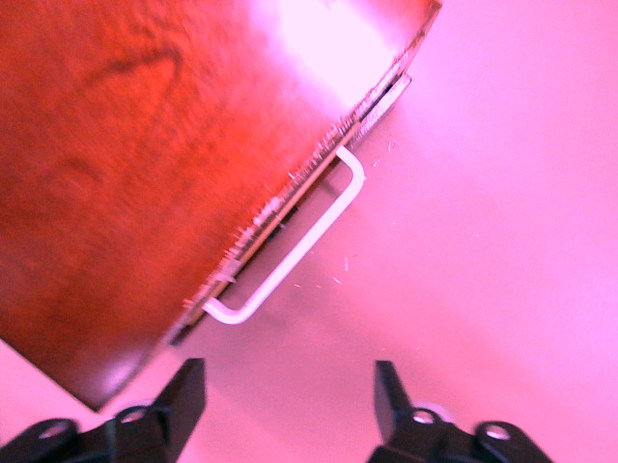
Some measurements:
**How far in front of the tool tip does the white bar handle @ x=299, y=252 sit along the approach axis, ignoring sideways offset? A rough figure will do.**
0.15 m or so.

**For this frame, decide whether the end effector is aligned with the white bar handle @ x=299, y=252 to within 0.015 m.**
no

